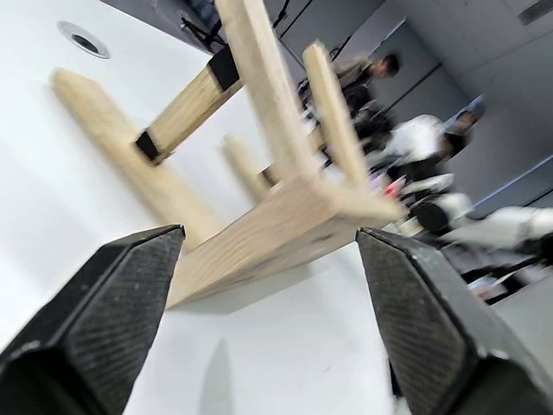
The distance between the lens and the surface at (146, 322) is 7 cm.
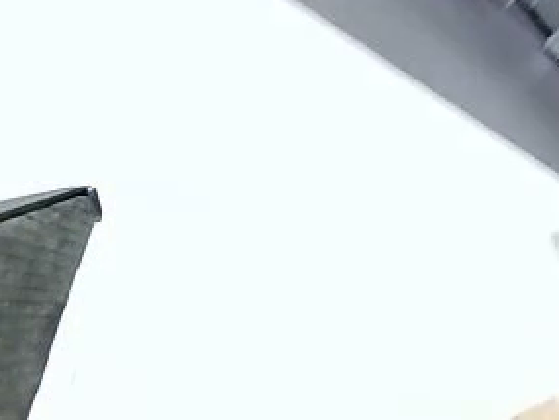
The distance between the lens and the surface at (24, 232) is 9 cm.
